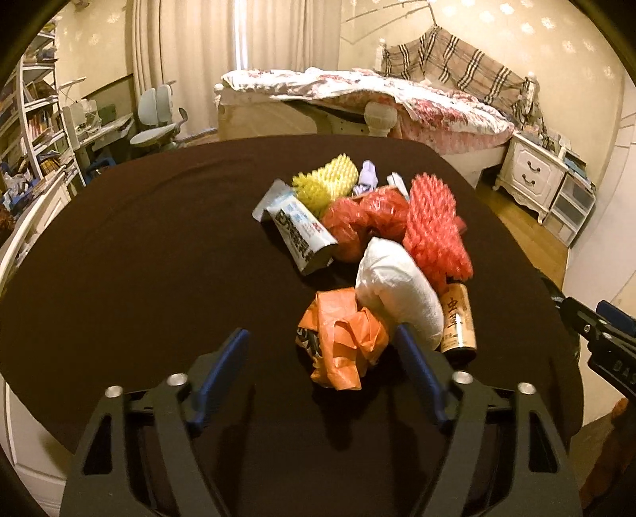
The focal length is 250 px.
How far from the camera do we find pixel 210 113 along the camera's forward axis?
6.870 feet

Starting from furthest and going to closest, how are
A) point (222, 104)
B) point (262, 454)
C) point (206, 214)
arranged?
point (222, 104)
point (206, 214)
point (262, 454)

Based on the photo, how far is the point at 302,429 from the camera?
10.8cm

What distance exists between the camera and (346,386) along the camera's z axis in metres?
0.095

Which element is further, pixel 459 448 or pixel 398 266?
pixel 398 266

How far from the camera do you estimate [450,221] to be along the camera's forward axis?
0.147 m

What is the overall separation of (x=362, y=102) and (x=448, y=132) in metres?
0.483

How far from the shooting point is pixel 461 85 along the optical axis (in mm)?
1476

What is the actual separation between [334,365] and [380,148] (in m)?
0.371

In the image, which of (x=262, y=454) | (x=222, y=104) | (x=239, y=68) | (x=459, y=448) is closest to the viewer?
(x=459, y=448)

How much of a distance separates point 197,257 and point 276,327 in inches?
3.87

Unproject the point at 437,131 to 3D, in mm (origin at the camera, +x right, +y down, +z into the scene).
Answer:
(444, -512, 737)

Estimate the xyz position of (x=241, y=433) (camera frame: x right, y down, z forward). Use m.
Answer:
(-0.041, 0.088, 0.103)

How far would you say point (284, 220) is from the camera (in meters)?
0.190

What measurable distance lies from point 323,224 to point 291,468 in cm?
16.3

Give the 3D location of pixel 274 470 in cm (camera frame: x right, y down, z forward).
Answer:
(-2.3, 10.3, 9.0)

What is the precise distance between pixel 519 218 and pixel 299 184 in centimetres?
190.8

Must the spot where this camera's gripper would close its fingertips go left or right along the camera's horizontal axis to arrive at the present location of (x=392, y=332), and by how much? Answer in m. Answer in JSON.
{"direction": "right", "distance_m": 0.037}

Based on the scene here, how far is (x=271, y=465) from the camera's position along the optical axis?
0.092 metres

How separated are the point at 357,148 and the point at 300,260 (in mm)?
270

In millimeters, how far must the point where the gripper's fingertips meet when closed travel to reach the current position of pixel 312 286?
48

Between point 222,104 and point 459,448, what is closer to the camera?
point 459,448

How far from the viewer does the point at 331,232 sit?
0.179 metres

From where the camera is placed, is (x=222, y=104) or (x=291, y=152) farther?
(x=222, y=104)

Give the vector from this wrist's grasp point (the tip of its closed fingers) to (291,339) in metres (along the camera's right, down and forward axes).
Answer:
(-0.017, 0.009, 0.014)

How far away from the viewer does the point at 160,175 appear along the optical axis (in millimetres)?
310

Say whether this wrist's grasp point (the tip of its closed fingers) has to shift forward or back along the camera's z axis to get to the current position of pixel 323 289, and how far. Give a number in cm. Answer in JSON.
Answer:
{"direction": "forward", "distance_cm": 4.0}
